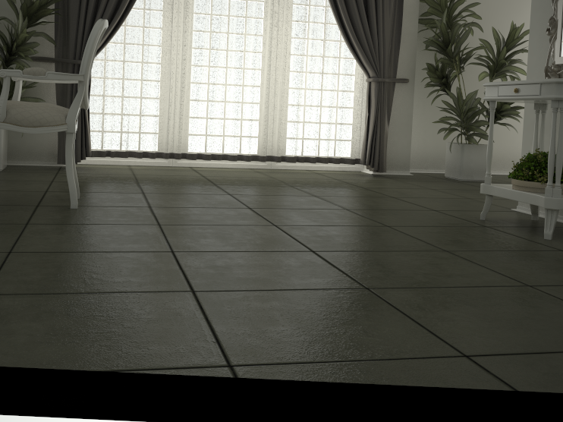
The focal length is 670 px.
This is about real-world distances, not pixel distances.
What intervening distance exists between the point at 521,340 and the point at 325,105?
16.0 feet

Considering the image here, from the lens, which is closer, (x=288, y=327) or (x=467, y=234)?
(x=288, y=327)

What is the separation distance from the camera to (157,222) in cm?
333

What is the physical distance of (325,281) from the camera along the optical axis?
2.34 metres

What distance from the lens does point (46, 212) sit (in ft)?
11.3

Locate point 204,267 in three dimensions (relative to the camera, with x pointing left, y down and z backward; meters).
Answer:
(0.28, 0.20, -2.45)

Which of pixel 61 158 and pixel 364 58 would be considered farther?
pixel 364 58

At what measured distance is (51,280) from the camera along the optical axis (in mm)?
2159

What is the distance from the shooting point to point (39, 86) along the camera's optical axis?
5829 mm

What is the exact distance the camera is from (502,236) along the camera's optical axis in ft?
11.4

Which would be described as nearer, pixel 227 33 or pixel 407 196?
pixel 407 196

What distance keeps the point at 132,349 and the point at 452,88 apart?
6.26 meters

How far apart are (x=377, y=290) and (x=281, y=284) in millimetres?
317

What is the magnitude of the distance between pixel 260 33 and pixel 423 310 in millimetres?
4678

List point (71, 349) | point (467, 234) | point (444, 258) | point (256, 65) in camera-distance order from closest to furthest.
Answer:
1. point (71, 349)
2. point (444, 258)
3. point (467, 234)
4. point (256, 65)

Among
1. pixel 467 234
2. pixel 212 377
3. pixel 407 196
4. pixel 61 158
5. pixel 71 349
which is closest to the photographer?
pixel 71 349

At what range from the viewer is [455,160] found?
21.7 ft

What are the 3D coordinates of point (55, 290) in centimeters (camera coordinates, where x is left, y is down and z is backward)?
(69, 24, -205)

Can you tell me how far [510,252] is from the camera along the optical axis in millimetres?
3056

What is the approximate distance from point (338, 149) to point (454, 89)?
163 cm

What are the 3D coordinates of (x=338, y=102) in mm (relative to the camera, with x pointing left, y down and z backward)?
(-563, -1066, -6531)

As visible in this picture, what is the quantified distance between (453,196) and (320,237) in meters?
2.30

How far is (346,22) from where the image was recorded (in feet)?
20.3
